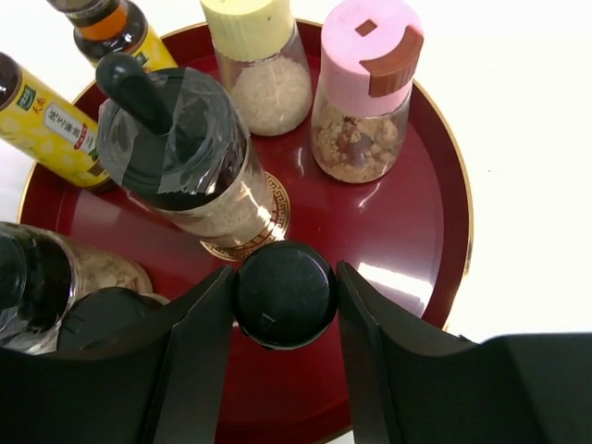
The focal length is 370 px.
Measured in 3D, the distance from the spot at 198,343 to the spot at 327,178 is 185 mm.
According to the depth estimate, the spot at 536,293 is 232 mm from the camera.
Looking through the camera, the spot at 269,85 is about 223 mm away.
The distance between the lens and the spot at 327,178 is 260 mm.
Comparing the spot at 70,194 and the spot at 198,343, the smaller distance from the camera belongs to the spot at 198,343.
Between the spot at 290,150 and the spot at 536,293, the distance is 191 mm.
